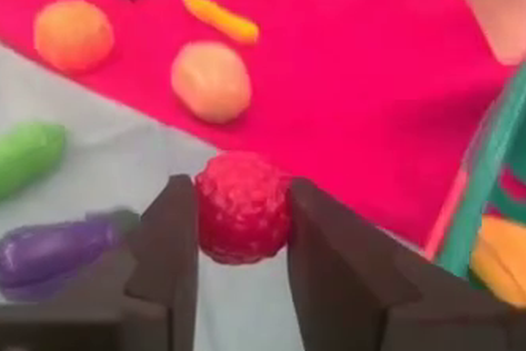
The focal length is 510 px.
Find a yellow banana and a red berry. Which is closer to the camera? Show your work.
Yellow banana: at (523, 266), depth ≈ 21.9 cm
Red berry: at (242, 209), depth ≈ 9.7 cm
Comparison: 9.7 < 21.9
Closer: red berry
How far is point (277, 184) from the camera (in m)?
0.101
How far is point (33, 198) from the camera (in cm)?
28.7
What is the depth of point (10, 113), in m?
0.328
